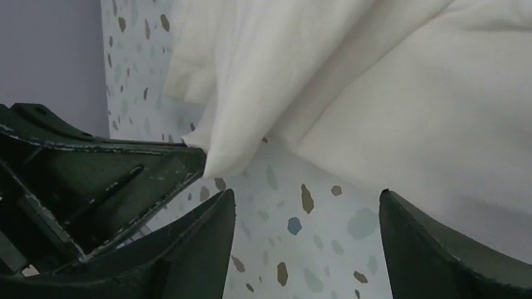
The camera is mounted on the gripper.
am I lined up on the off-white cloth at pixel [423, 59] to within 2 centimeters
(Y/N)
N.
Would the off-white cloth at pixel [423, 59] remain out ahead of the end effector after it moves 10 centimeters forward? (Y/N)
N.
